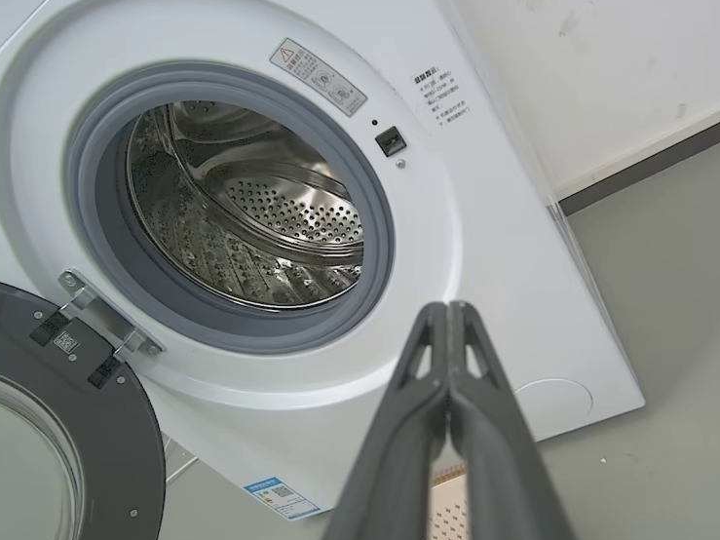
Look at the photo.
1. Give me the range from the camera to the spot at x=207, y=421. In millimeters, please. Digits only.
702
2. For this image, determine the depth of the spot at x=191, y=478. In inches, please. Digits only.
48.8
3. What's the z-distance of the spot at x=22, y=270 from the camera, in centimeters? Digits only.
59.6
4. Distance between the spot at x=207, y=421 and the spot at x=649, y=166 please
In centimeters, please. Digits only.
97.3
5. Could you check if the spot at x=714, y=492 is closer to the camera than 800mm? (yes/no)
yes
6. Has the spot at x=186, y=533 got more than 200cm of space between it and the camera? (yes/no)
no
